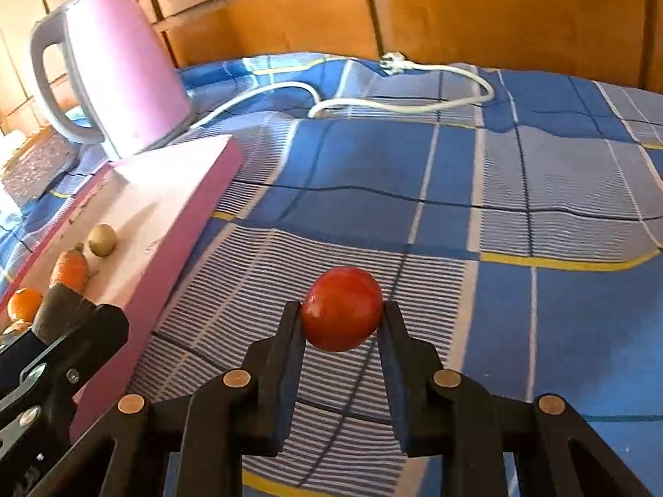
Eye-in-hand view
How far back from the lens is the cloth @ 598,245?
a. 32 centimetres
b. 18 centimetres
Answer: b
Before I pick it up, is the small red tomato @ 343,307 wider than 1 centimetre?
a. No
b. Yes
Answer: b
